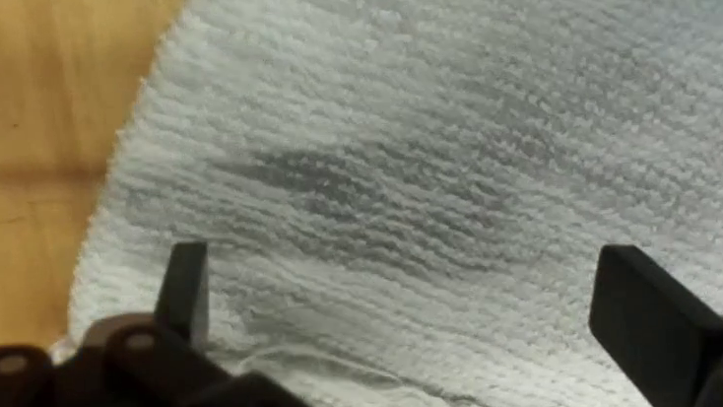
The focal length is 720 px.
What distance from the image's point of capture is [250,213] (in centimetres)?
18.6

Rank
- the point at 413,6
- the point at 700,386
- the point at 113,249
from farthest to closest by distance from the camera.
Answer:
the point at 113,249 → the point at 413,6 → the point at 700,386

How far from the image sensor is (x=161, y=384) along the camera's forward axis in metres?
0.101

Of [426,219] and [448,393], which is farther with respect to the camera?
[448,393]

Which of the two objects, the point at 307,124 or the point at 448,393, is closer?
the point at 307,124

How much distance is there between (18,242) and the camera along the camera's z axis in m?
0.202

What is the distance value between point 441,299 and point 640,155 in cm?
6.0

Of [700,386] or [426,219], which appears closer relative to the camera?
[700,386]

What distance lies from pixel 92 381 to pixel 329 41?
9.7 cm

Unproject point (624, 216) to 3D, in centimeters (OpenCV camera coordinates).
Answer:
(6.5, 0.3, 19.2)

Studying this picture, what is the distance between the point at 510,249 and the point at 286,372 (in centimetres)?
6.9

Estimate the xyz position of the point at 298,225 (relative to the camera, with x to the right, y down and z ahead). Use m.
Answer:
(-0.016, 0.006, 0.188)

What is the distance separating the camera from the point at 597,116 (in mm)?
181

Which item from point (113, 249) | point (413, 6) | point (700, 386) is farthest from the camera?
point (113, 249)

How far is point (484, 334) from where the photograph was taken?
20.1cm

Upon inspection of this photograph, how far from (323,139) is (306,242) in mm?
28

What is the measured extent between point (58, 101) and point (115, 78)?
1.8 cm

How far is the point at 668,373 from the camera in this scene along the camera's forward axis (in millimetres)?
142

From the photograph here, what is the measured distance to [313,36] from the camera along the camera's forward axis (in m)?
0.170

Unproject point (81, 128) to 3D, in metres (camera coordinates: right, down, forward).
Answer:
(-0.077, -0.020, 0.190)

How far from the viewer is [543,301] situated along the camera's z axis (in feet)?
0.652

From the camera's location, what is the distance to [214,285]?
7.56 inches

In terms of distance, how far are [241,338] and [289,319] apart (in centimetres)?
1.5
